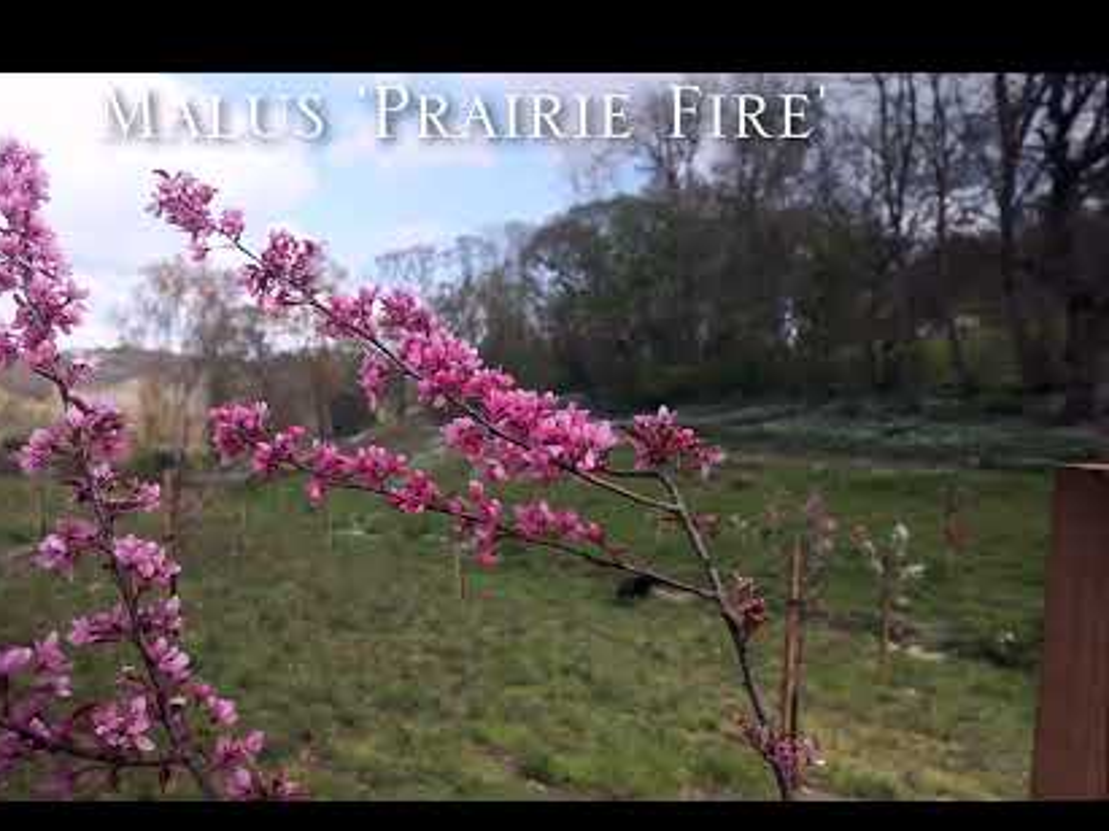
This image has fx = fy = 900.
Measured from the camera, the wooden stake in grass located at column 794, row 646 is 4433 millimeters away.
